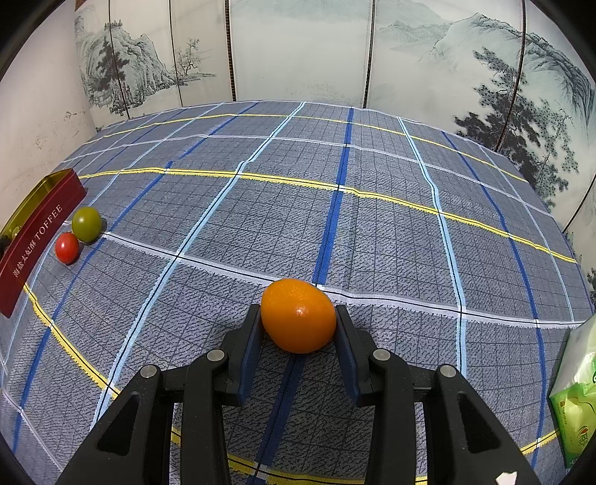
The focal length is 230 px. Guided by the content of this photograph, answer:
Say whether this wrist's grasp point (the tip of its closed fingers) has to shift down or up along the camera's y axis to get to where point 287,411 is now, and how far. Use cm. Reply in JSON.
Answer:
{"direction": "down", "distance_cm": 4.1}

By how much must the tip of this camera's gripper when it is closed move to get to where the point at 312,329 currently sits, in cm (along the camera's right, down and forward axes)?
(0.6, -0.3, -3.3)

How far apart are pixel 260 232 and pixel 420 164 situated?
22.9cm

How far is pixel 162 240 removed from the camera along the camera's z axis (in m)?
0.165

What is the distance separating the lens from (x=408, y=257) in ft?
0.504

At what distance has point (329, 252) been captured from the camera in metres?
0.157

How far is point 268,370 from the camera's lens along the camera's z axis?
0.107 m

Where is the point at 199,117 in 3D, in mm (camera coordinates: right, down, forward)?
(-203, -283, 385)

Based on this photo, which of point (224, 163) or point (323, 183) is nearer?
point (323, 183)

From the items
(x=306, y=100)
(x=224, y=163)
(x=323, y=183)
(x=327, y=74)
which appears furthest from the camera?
(x=306, y=100)

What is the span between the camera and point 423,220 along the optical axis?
18.0 centimetres

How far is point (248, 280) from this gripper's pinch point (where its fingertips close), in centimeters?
4.0

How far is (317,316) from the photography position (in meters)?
0.097

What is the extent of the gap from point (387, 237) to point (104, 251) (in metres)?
0.249

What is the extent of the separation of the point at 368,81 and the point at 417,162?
566mm

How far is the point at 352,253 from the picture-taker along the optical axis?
0.511 feet

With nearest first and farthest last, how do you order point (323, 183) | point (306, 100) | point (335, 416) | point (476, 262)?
point (335, 416) → point (476, 262) → point (323, 183) → point (306, 100)

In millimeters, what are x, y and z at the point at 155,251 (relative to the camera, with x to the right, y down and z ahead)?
(-112, -2, 158)

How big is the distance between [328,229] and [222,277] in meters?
0.085

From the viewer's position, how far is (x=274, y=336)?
0.101 m

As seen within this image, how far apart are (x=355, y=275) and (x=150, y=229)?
175 millimetres

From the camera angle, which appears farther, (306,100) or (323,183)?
(306,100)

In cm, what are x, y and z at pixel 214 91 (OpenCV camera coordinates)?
(-35.2, -69.3, 75.3)

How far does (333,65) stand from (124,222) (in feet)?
2.516

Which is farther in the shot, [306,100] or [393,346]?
[306,100]

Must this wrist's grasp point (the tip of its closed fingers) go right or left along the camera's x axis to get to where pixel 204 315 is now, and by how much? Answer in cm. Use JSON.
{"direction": "left", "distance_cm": 5.6}

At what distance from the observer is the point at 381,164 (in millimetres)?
242
